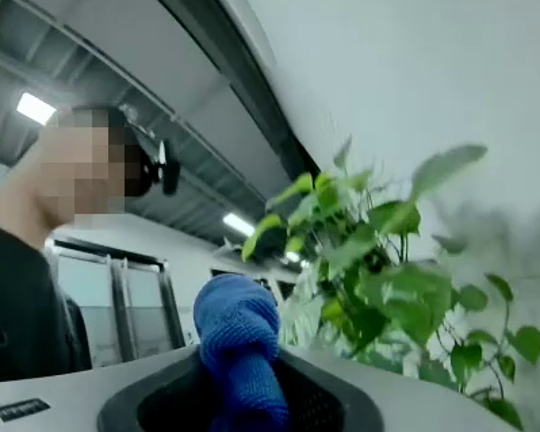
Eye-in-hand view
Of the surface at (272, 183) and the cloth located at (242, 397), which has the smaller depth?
The cloth located at (242, 397)

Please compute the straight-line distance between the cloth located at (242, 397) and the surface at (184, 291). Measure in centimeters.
349.5 cm

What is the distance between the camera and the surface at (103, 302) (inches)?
70.3 in

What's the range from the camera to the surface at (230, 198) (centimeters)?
370.2 cm

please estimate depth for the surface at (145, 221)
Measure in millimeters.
3159 mm

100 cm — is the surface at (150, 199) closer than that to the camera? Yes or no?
No

